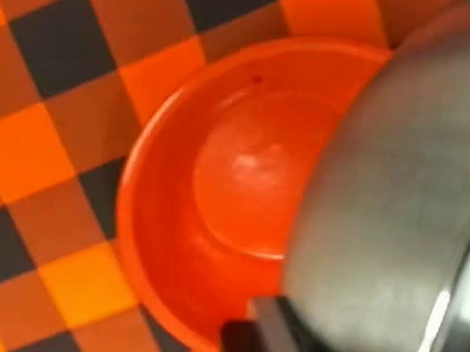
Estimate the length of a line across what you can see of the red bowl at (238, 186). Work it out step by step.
Physical size ≈ 14.0 cm
Edge pixels: (157, 318), (290, 39)
Apparent size = √((290 − 157)² + (318 − 39)²) = 309 px
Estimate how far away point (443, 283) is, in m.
0.108
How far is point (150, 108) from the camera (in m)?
0.397
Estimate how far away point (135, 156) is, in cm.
35.4
